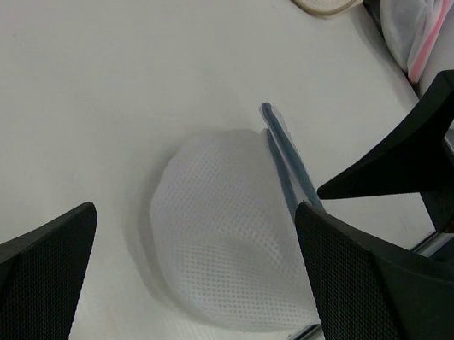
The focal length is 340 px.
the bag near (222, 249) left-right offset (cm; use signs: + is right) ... 2.0
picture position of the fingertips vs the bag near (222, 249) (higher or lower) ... higher
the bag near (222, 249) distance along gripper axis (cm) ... 4.3
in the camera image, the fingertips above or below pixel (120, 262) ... above
